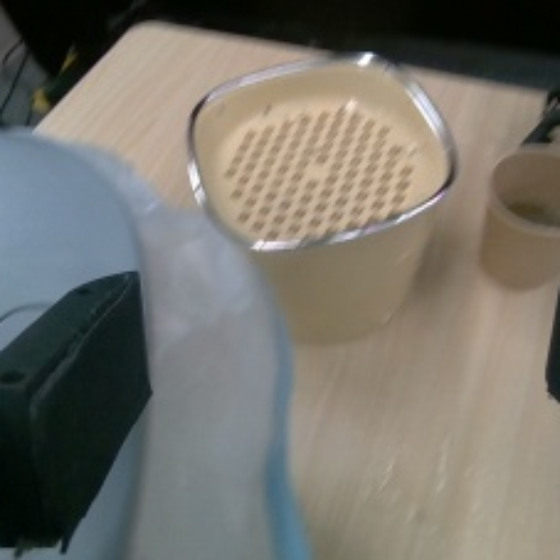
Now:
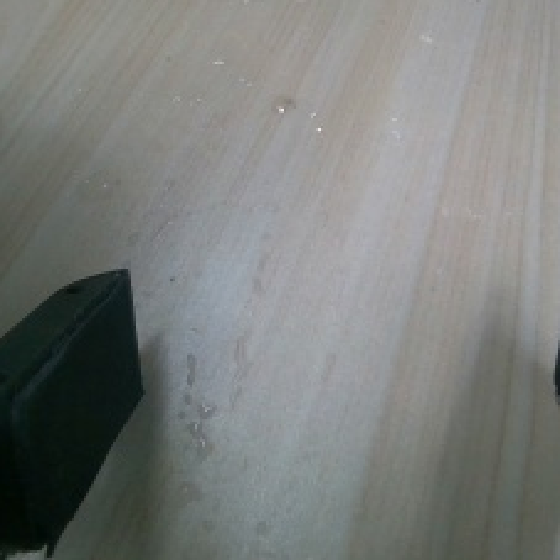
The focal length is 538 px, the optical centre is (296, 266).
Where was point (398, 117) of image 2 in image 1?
[470, 527]
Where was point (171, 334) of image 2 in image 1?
out of view
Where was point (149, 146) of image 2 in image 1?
[362, 539]
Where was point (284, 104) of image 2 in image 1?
[419, 516]
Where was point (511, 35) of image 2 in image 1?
[525, 473]
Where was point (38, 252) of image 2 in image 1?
out of view
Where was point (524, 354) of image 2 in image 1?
out of view
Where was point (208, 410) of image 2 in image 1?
out of view
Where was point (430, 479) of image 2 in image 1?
out of view
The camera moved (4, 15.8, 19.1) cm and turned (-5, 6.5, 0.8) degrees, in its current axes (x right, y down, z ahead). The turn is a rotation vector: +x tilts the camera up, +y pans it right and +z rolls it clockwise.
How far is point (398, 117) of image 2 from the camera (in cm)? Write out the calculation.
Same point in image 1: (470, 527)
Lens distortion: small
Without the rotation = (470, 527) rotated by (5, -6.5, -0.8) degrees = (403, 463)
Shift in y = 463 - 117 = 346 px
Pixels from centre = 463 - 266 = 197 px
Depth = (focal length * move down - pixels from centre * move ahead) / shift = (538 * 15.8 - 197 * 19.1) / 346 = (8500.4 - 3762.7) / 346 = 4737.7 / 346 = 13.7 cm
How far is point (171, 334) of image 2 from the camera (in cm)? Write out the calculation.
Same point in image 1: out of view, so can't triangulate
Estimated depth ≈ 10.7 cm
